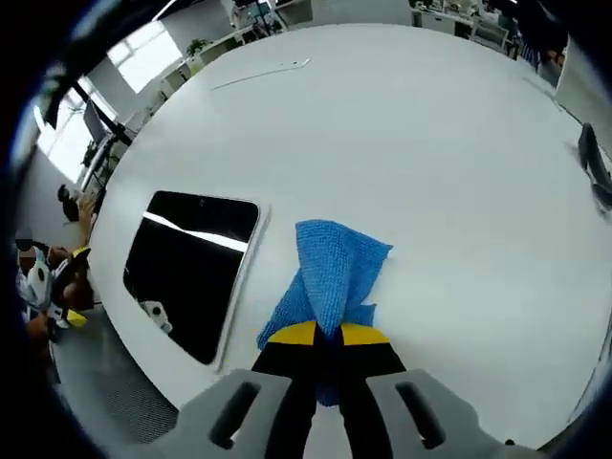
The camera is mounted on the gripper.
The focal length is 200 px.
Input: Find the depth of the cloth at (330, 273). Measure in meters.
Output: Maybe 0.107 m.
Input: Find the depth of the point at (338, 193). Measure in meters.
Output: Maybe 0.168 m.
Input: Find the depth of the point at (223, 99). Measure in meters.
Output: Maybe 0.315 m.
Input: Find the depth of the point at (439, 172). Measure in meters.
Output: Maybe 0.156 m.
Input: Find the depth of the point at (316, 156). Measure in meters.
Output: Maybe 0.189 m.
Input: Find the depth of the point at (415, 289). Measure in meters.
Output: Maybe 0.127 m.
